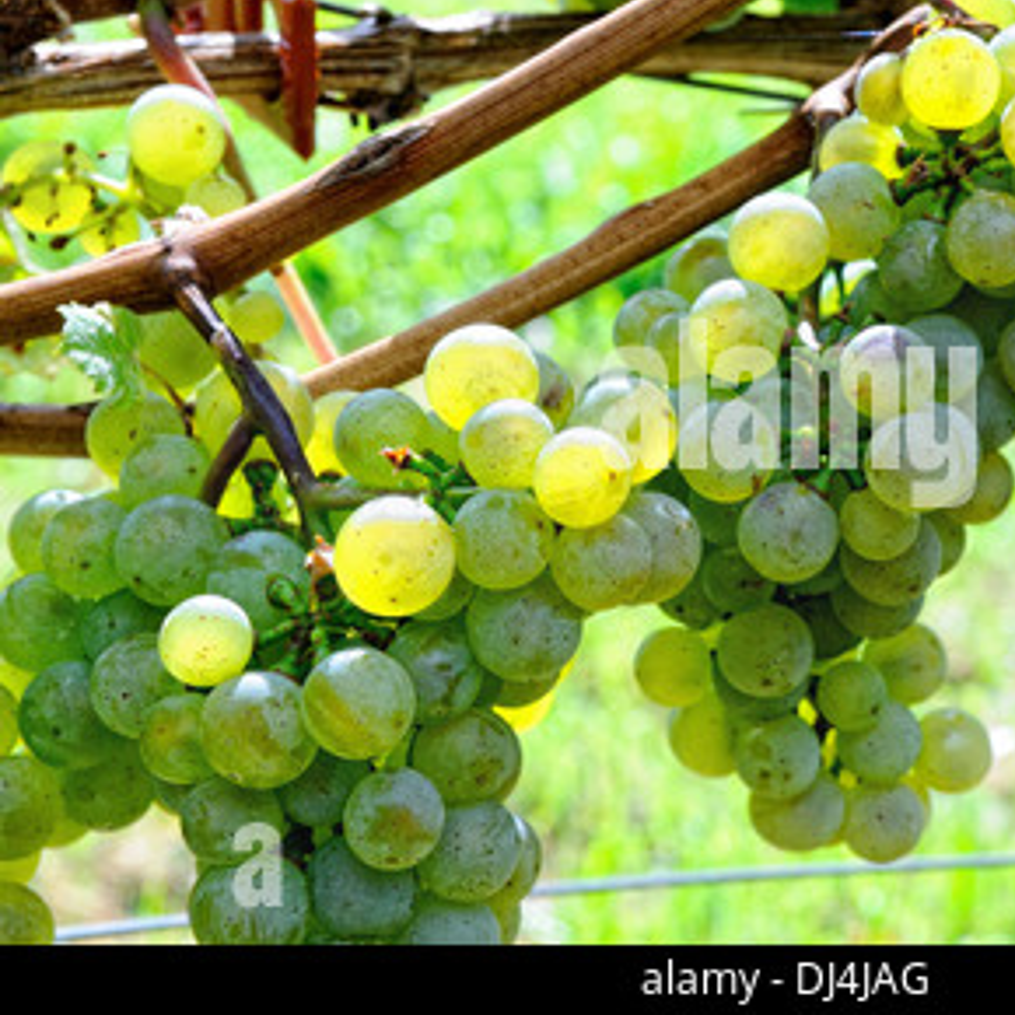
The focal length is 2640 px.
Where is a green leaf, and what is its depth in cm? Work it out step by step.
Position in the image: (103, 348)
Edge pixels: (75, 302), (134, 393)
Apparent size = sqrt((134 - 75)^2 + (393 - 302)^2) = 108 px
Actual size ≈ 1.4 cm
Distance from the camera = focal length * actual size / apparent size = 2640 * 1.4 / 108 = 34.2 cm
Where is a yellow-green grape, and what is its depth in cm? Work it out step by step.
Position in the image: (393, 558)
Edge pixels: (337, 575), (453, 533)
Apparent size = sqrt((453 - 337)^2 + (575 - 533)^2) = 123 px
Actual size ≈ 1.4 cm
Distance from the camera = focal length * actual size / apparent size = 2640 * 1.4 / 123 = 30.0 cm
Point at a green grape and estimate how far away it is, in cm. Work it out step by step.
Position in the image: (250, 911)
Edge pixels: (187, 908), (309, 908)
Apparent size = 309 - 187 = 122 px
Actual size ≈ 1.5 cm
Distance from the camera = focal length * actual size / apparent size = 2640 * 1.5 / 122 = 32.5 cm
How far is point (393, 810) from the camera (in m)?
0.32
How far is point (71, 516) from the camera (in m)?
0.34
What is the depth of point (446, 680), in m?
0.32
